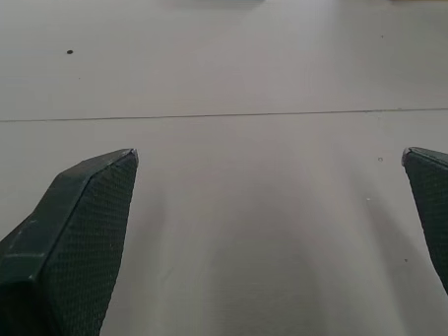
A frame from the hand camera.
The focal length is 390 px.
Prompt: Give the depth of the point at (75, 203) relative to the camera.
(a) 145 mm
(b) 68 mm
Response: b

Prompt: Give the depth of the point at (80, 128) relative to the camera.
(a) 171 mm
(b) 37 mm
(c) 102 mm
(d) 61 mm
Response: a

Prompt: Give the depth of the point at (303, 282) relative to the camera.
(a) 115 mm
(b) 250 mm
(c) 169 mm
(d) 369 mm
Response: a

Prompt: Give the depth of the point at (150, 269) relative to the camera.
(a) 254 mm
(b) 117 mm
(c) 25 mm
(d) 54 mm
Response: b

